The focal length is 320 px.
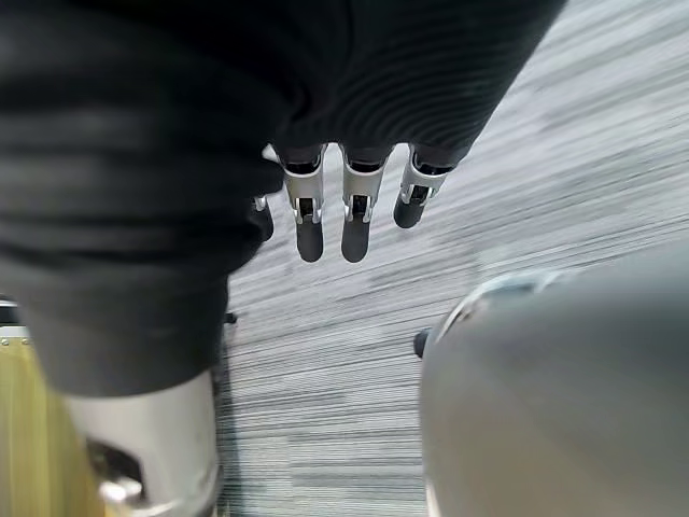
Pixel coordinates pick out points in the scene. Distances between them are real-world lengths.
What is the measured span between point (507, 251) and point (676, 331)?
1.452 feet

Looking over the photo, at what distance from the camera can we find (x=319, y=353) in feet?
2.190

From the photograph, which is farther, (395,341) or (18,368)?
(395,341)

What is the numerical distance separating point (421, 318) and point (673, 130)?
0.434 m

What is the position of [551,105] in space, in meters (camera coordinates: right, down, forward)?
(0.335, -0.256, 0.503)

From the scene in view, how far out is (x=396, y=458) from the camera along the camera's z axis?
575 mm

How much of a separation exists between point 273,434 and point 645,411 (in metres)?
0.742

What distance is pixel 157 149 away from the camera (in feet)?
0.126

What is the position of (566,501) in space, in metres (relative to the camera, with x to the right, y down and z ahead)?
(0.072, 0.072, 0.100)

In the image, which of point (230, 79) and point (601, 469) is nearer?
point (230, 79)

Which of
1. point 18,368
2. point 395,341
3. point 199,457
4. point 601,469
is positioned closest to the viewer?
point 199,457

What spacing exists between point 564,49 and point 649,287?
1.829 feet

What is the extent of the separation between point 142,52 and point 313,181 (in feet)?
0.313

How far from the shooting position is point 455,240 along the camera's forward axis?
1.814ft

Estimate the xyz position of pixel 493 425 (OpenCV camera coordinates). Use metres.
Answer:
(0.042, 0.042, 0.087)

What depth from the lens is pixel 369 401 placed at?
60.7 cm

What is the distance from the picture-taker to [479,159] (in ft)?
1.793

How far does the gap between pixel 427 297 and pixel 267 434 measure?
1.528ft

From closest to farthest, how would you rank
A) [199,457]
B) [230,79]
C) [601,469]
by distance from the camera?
[230,79] → [199,457] → [601,469]

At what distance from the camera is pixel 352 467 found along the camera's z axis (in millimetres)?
614

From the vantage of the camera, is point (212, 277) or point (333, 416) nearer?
point (212, 277)

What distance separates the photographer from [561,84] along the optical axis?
0.500 meters

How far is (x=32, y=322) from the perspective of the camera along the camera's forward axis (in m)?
0.045
